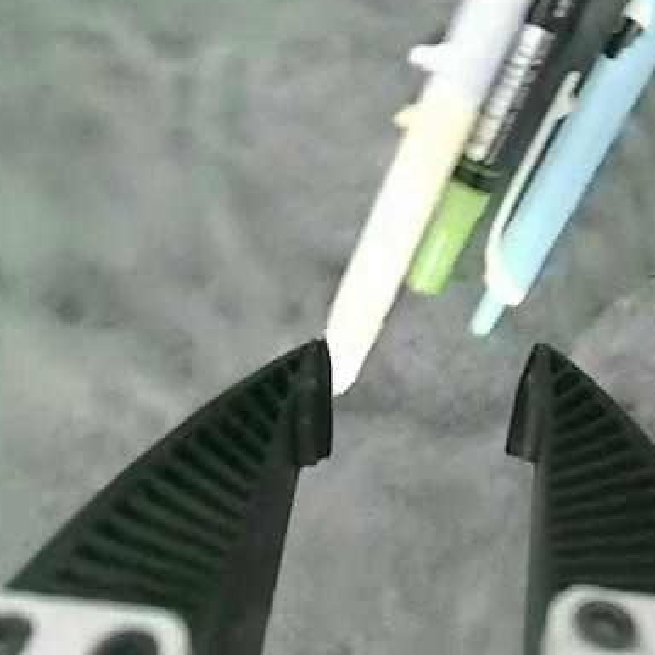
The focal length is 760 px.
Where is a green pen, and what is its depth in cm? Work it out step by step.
Position in the image: (530, 77)
Edge pixels: (512, 50), (565, 75)
Size in the image = sqrt((565 - 512)**2 + (75 - 50)**2) = 59 px
Physical size ~ 1.3 cm
Distance = focal length * physical size / size in the image = 760 * 1.3 / 59 = 16.7 cm
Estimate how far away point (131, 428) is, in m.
0.19
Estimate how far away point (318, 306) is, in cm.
18.1
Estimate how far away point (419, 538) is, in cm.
19.9
